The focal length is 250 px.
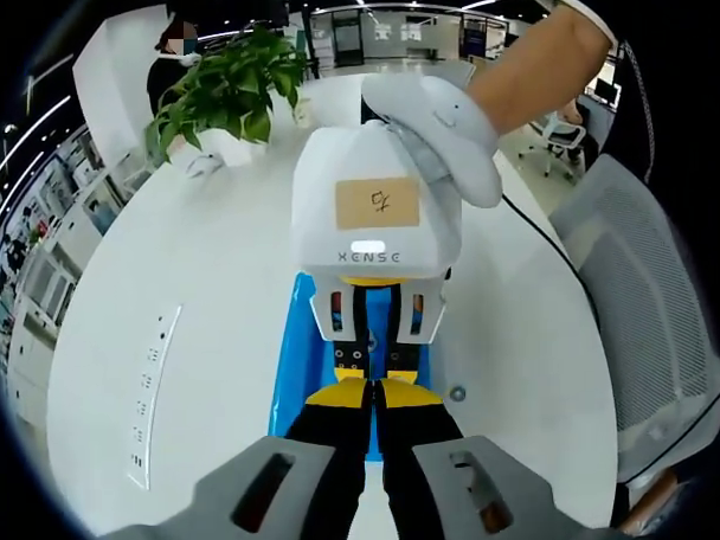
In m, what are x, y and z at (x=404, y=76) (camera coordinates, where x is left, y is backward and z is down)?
(-0.014, -0.063, -0.064)

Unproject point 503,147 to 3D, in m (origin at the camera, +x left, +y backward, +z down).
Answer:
(-1.387, -1.929, -1.197)

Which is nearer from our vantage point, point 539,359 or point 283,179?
point 539,359

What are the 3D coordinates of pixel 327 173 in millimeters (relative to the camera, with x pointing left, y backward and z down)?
(11, -76, -31)

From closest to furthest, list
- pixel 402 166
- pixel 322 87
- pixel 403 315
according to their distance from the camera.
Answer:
pixel 402 166
pixel 403 315
pixel 322 87

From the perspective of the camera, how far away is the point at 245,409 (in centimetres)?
21.0

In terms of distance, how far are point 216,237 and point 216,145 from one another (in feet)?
0.975

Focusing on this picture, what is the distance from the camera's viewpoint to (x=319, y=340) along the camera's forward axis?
0.819 feet

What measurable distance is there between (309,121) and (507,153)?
2.060 meters

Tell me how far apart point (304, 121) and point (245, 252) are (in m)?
0.479

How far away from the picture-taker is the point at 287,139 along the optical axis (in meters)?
0.595

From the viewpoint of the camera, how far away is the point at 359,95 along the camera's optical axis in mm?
830

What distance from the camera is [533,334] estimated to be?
22.3cm

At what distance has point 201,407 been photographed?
20.8 centimetres

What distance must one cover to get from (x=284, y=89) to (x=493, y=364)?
1.935 ft

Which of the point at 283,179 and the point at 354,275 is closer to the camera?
the point at 354,275

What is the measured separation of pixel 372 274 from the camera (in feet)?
0.260

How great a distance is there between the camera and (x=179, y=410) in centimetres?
20.4

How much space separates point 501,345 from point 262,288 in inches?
11.36

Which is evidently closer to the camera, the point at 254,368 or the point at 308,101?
the point at 254,368

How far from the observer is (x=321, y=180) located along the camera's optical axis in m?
0.076

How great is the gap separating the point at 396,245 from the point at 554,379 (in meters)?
0.259

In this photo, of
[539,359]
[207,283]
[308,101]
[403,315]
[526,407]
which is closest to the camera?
[403,315]
